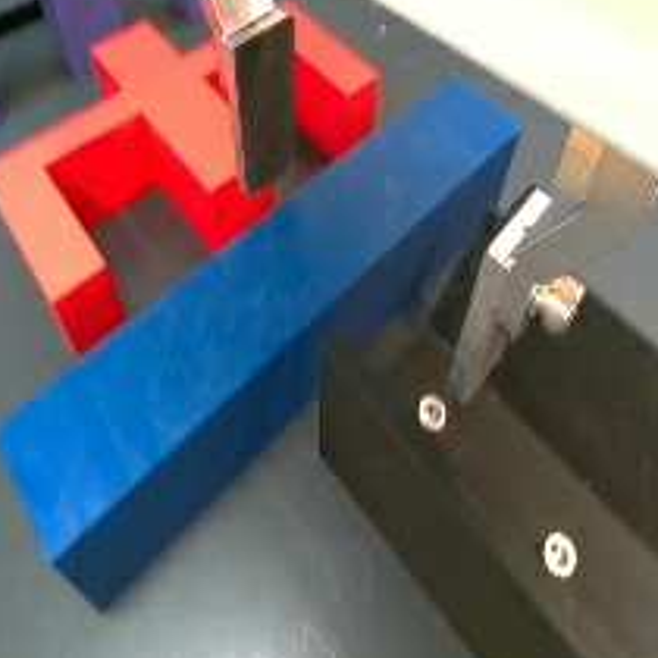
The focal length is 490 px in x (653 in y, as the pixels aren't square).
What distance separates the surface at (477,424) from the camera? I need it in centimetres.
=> About 17.1 centimetres from the camera.
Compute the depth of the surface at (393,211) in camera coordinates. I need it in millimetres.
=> That's 175 millimetres.
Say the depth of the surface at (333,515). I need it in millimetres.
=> It's about 161 millimetres away.
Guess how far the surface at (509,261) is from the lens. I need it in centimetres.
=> 11.2 centimetres.
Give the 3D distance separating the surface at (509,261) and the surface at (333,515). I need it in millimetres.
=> Approximately 85 millimetres.
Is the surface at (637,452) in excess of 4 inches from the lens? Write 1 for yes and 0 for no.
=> 1
